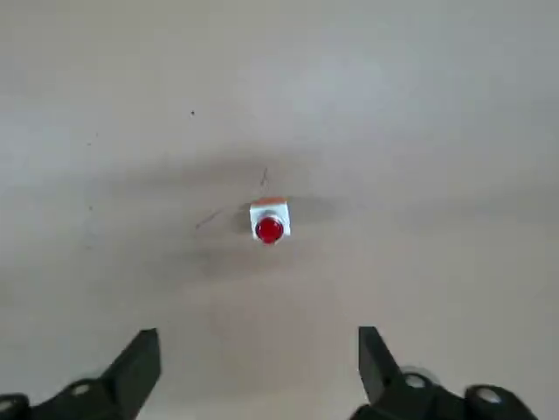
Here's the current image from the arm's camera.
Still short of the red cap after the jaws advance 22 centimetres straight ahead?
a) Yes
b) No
b
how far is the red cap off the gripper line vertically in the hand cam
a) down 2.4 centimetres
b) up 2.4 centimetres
b
